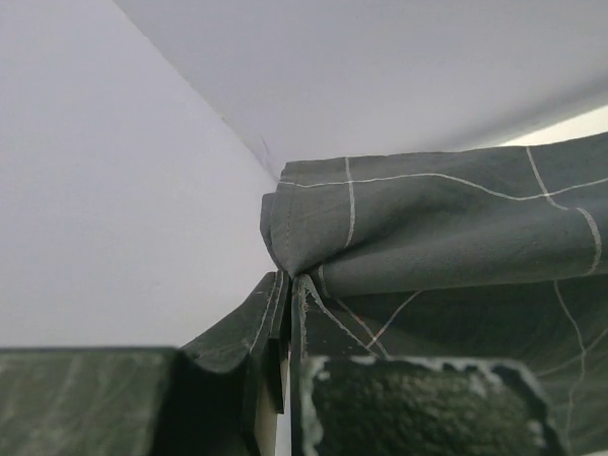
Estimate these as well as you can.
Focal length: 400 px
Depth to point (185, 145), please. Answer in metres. 0.524m
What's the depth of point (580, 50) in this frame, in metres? 0.550m
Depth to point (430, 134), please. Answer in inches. 26.1in
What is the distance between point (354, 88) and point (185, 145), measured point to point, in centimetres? 26.1cm
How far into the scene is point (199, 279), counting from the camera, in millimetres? 468mm
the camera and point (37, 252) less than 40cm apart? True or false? true
